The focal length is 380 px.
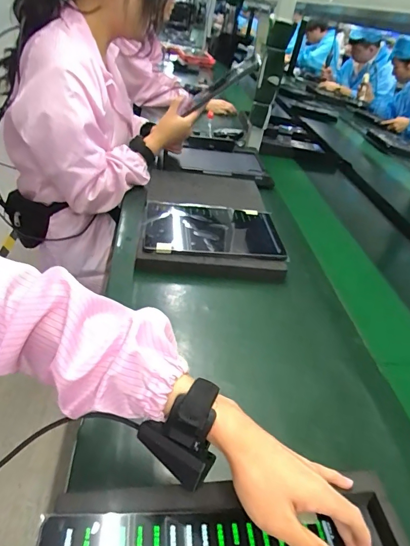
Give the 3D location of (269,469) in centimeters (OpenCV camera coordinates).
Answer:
(5.0, 15.1, 29.0)

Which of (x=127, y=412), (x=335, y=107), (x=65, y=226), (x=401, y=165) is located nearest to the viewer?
(x=127, y=412)

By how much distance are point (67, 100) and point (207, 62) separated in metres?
1.870

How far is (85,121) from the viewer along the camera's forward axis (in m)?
0.755

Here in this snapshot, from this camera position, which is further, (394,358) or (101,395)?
(394,358)

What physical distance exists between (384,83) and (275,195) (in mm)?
1938

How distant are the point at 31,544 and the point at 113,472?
0.773 metres

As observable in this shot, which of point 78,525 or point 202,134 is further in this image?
point 202,134

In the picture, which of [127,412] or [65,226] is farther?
[65,226]

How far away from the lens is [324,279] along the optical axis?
0.676 metres

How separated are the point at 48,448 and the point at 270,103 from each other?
4.079ft

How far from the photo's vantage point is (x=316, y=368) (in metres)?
0.514

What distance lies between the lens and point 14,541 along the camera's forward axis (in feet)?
3.055

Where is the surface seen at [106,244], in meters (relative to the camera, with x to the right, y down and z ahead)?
(-0.251, -0.073, 0.972)

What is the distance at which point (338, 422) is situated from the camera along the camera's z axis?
0.446m

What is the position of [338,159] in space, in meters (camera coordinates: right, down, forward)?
(0.452, -0.383, 1.257)

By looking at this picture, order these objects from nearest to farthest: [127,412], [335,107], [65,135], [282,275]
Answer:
[127,412], [282,275], [65,135], [335,107]

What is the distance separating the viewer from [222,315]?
57.8cm

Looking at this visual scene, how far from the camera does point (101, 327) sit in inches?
13.06

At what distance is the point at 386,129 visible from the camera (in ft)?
6.364

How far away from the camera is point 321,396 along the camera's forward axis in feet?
1.570

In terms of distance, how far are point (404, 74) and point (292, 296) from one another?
2081 millimetres

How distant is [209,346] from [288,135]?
3.613 ft
